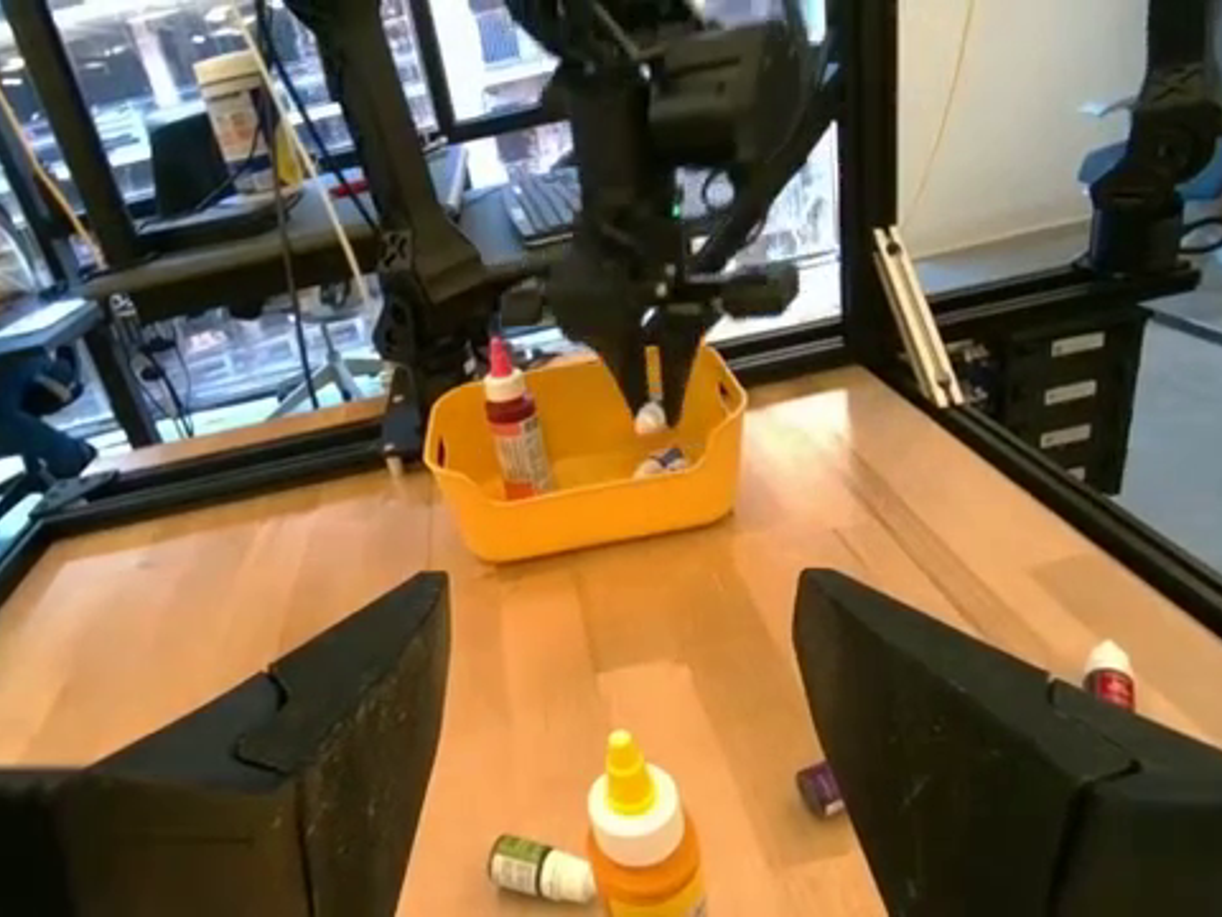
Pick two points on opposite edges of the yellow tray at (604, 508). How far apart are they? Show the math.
True size ≈ 18.7 cm
Edges: (437, 481), (742, 423)
Size in pixels = sqrt((742 - 437)^2 + (481 - 423)^2) = 310 px
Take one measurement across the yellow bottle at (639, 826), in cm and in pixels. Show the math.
True size ≈ 3.0 cm
Edges: (591, 832), (689, 820)
Size in pixels = sqrt((689 - 591)^2 + (832 - 820)^2) = 99 px
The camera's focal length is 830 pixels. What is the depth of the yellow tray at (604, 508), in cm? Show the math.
Depth = focal length * true size / size in pixels = 830 * 18.7 / 310 = 50.1 cm
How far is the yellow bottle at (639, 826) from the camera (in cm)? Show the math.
Depth = focal length * true size / size in pixels = 830 * 3.0 / 99 = 25.2 cm
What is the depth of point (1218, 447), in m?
1.840
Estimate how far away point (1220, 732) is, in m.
0.336
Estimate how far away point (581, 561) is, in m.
0.524
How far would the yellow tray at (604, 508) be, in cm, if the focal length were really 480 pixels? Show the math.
Depth = focal length * true size / size in pixels = 480 * 18.7 / 310 = 29.0 cm
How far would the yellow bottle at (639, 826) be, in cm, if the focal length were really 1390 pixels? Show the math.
Depth = focal length * true size / size in pixels = 1390 * 3.0 / 99 = 42.1 cm
